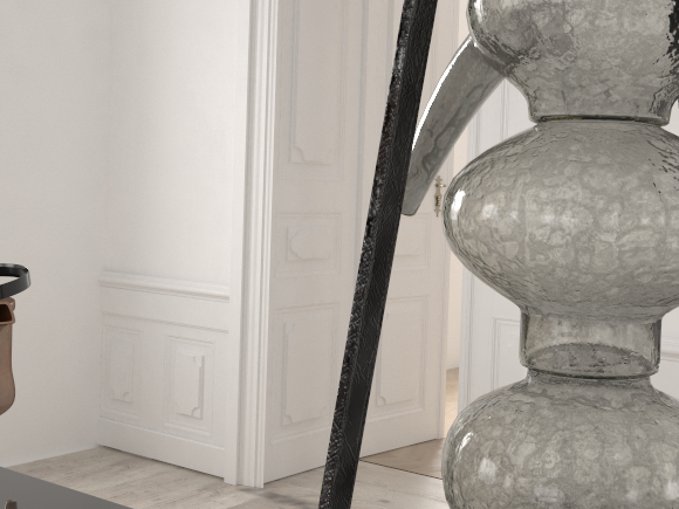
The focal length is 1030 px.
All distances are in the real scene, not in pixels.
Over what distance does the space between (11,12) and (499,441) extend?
14.8ft

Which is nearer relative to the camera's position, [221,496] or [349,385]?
[349,385]

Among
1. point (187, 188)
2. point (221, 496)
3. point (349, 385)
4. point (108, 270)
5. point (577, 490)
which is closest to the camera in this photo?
point (577, 490)

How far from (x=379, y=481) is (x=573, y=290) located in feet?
13.8

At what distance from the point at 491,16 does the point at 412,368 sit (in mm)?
4709

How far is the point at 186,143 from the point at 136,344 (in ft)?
3.14

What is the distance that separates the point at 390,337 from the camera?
4.86 meters

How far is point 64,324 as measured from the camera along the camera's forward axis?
479 cm

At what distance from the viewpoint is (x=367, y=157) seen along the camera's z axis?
4.68 m

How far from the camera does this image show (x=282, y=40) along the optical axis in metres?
4.27

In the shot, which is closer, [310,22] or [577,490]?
[577,490]

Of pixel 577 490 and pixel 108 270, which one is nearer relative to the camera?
pixel 577 490

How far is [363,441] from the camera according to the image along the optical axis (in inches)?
189

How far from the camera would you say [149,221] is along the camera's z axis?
4728 mm

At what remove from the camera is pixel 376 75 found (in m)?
4.69

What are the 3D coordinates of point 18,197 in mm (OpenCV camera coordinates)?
(-1364, -248, 4572)

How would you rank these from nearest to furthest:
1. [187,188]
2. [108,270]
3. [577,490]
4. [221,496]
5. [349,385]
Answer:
[577,490] < [349,385] < [221,496] < [187,188] < [108,270]

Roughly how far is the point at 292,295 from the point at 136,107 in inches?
45.5

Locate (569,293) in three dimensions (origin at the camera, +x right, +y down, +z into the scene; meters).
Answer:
(0.07, 0.01, 0.32)

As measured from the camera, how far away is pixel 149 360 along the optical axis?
473cm

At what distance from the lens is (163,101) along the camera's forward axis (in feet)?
15.2

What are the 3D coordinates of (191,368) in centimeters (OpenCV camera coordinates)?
(-63, 48, 454)

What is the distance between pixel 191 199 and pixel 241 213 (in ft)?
1.19
